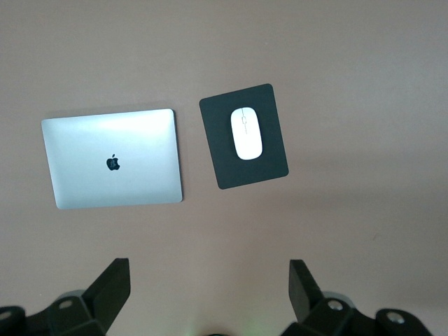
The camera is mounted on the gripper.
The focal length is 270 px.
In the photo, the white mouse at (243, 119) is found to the right of the gripper.
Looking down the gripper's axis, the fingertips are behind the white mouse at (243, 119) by 42.6 centimeters.
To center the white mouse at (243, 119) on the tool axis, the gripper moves 4.6 centimeters right and 13.5 centimeters up.
